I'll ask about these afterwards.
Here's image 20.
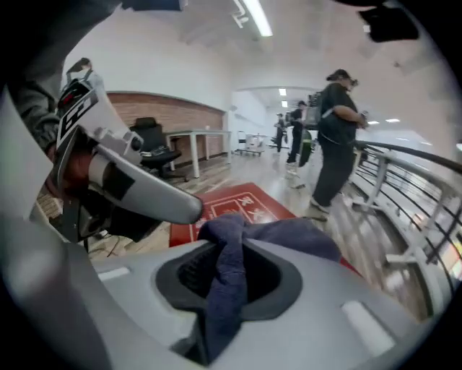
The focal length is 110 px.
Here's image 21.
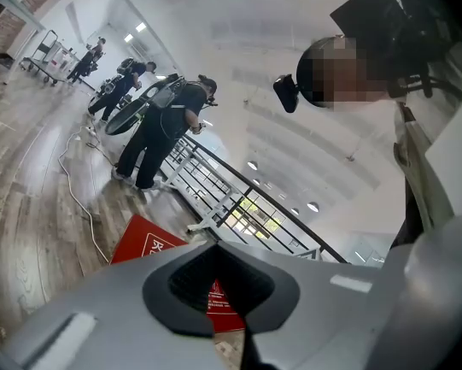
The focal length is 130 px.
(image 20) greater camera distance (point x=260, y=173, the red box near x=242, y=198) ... point x=260, y=173
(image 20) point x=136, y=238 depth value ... 0.091 m
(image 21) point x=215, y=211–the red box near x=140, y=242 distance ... 1.536 m
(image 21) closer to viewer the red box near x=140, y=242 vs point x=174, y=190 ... the red box near x=140, y=242
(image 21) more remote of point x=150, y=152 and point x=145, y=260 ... point x=150, y=152
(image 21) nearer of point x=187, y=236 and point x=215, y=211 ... point x=187, y=236
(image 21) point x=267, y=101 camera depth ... 3.347 m
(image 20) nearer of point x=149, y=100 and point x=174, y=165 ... point x=149, y=100
